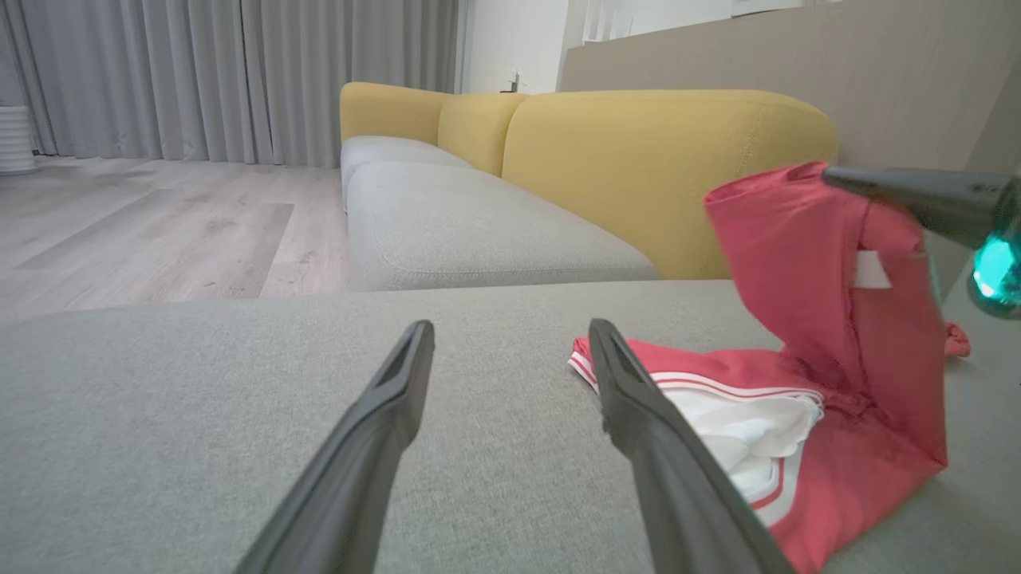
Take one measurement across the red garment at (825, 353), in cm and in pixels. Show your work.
Actual span ≈ 23.6 cm
Edges: (707, 196), (922, 482)
Span in the image = √((922 − 707)² + (482 − 196)²) = 358 px
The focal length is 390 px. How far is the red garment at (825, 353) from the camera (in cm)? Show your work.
Depth = focal length × actual span ÷ span in the image = 390 × 23.6 ÷ 358 = 25.7 cm
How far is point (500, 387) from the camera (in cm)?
27.1
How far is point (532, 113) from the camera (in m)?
1.372
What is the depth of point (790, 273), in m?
0.251
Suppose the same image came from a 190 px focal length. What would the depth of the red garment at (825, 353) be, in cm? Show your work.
Depth = focal length × actual span ÷ span in the image = 190 × 23.6 ÷ 358 = 12.5 cm
